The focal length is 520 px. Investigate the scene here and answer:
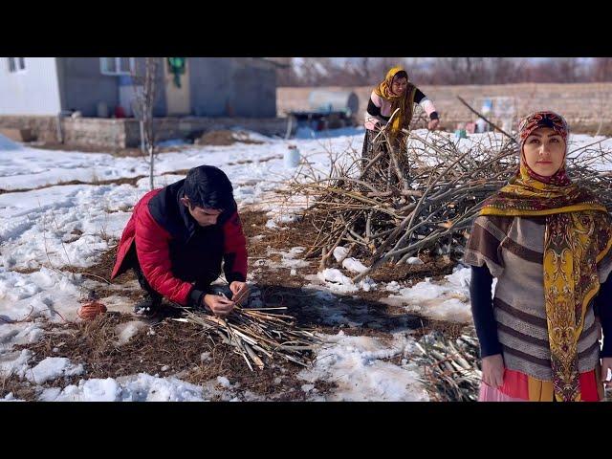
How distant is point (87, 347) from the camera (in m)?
2.94

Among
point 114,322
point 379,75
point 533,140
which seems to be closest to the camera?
point 533,140

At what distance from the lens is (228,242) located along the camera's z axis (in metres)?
3.17

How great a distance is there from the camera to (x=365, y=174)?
462 cm

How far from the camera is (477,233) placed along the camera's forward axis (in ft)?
5.64

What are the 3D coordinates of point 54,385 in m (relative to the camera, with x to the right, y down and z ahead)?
(-1.25, 0.78, 2.61)

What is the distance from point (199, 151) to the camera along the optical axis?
13.1 metres

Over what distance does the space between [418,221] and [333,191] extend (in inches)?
32.0

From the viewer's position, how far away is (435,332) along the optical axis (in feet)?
9.75

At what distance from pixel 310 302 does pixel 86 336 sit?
1422mm

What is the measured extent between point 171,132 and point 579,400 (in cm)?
1449

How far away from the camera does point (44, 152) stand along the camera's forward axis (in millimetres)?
12477

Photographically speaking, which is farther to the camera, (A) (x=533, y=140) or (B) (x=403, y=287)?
(B) (x=403, y=287)

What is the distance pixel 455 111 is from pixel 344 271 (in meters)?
19.4

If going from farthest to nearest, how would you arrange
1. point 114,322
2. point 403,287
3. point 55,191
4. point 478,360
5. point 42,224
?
point 55,191 → point 42,224 → point 403,287 → point 114,322 → point 478,360

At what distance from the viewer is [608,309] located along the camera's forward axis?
5.64 feet

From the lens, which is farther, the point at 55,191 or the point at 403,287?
the point at 55,191

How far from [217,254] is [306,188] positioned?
1.93 meters

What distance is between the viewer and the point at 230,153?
12.5 metres

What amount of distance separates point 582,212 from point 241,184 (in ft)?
20.9

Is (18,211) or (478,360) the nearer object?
(478,360)

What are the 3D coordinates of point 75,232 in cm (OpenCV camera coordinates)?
(-230, 3, 523)

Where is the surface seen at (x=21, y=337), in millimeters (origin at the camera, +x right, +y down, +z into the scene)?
(-1688, 638, 3109)
